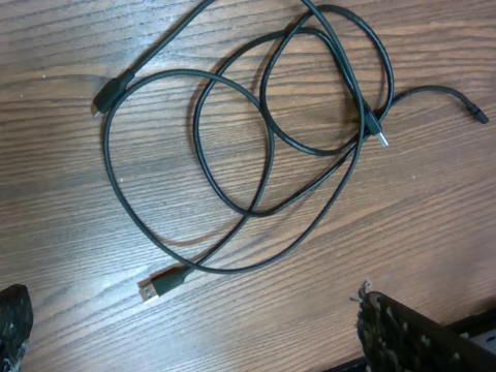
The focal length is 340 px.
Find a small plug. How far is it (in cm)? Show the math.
Pixel: (112, 91)
Endpoints: (93, 115), (128, 69)
Size in pixels = sqrt((128 - 93)**2 + (115 - 69)**2) = 58 px
Physical size ~ 4.0 cm
Distance = focal length * physical size / size in pixels = 340 * 4.0 / 58 = 23.4 cm
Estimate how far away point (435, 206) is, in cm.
35.9
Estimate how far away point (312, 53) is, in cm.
26.4
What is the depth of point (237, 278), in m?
0.317
